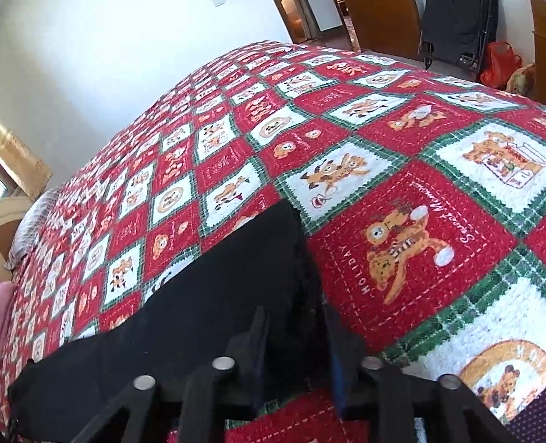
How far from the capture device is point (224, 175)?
1.140 ft

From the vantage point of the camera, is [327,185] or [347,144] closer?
[327,185]

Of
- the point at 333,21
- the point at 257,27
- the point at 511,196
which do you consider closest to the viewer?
the point at 511,196

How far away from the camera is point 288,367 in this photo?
10.5 centimetres

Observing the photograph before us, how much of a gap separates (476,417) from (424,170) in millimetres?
143

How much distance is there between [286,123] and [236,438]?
36.1 cm

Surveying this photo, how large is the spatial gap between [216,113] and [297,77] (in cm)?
19.8

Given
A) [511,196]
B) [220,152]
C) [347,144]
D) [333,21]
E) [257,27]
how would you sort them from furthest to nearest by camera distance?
1. [333,21]
2. [257,27]
3. [220,152]
4. [347,144]
5. [511,196]

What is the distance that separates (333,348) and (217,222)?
8.35 inches

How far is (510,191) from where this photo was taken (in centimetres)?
9.7

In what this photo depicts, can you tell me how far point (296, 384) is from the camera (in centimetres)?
10.1

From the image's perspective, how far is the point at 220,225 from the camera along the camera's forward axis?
26.4 cm

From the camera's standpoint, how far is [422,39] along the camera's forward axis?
1355 mm

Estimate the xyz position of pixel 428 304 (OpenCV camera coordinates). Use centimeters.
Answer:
(6.4, 3.4, 9.1)

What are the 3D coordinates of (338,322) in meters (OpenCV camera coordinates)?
(0.025, 0.039, 0.094)

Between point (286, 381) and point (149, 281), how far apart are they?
230mm

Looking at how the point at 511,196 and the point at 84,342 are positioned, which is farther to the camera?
the point at 84,342

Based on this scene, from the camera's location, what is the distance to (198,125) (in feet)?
1.822

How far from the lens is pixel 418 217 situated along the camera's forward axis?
4.91 inches

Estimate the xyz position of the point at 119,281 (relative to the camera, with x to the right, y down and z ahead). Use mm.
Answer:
(-214, 78, 312)

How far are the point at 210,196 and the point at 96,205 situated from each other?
50.7 centimetres

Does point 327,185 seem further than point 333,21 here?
No

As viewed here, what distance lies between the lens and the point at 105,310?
0.944ft
